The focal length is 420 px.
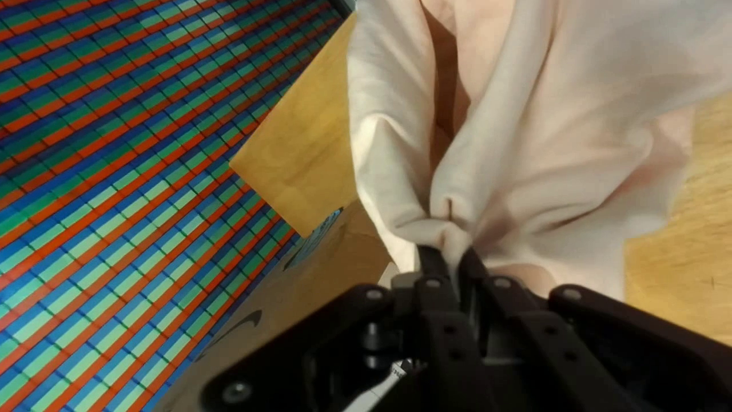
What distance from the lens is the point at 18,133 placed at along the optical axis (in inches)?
24.52

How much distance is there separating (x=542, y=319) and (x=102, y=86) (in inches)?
32.45

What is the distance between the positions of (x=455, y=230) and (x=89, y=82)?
2.541ft

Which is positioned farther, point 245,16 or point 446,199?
point 245,16

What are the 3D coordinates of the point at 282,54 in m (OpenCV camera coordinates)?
(-0.203, -0.367, 1.001)

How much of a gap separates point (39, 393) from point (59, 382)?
0.075 feet

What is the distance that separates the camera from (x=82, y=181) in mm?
660

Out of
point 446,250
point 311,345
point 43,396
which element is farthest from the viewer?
point 43,396

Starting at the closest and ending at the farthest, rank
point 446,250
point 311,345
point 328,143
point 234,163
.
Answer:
1. point 311,345
2. point 446,250
3. point 328,143
4. point 234,163

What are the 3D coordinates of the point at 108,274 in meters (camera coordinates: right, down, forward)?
(-0.399, 0.102, 0.649)

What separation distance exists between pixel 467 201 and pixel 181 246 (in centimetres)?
67.7

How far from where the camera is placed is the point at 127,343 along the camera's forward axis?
0.641 meters

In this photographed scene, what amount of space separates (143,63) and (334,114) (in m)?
0.574

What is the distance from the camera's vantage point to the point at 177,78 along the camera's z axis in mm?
810

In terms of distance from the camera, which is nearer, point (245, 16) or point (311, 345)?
point (311, 345)

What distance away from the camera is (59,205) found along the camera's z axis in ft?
2.071

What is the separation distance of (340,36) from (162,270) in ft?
1.781

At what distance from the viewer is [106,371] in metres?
0.615

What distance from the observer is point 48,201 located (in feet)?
2.048

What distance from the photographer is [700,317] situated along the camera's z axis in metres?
0.329

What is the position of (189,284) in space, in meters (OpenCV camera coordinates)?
(-0.307, 0.130, 0.721)

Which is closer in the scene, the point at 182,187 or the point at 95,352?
the point at 95,352

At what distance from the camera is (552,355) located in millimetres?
88
